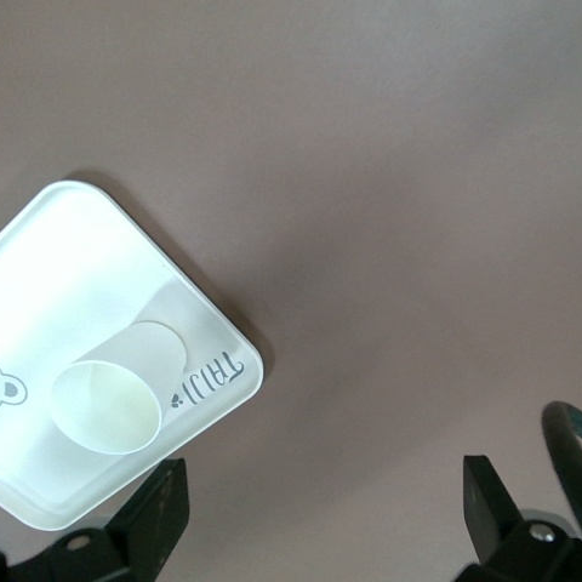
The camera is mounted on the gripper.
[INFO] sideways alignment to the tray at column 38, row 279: 238 mm left.
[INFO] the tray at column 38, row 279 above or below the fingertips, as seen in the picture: Above.
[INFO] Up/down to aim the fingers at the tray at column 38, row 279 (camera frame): Up.
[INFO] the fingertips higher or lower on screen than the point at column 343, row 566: Higher.
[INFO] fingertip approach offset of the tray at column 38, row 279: 213 mm.
